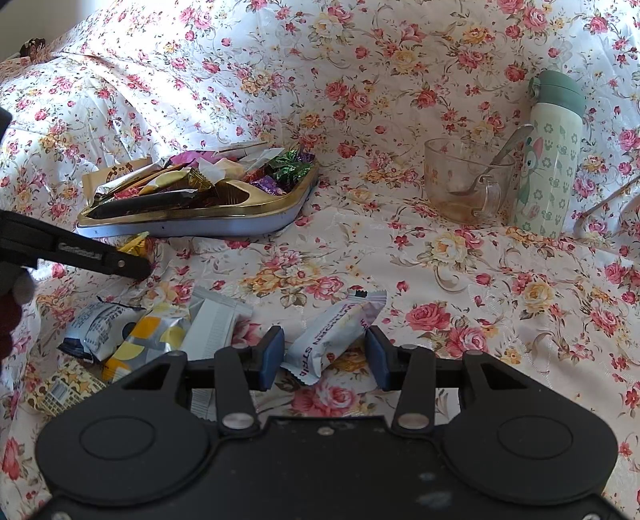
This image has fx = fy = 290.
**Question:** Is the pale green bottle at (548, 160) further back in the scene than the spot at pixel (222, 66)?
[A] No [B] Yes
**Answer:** A

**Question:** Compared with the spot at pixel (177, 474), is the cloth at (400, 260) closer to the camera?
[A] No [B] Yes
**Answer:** A

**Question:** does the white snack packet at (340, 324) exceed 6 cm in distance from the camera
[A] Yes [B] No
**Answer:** A

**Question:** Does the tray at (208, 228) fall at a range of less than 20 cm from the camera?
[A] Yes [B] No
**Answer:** B

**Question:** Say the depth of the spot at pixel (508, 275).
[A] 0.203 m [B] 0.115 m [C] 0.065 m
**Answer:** A

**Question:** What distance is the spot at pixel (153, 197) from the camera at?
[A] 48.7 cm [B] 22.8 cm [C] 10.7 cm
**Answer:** B

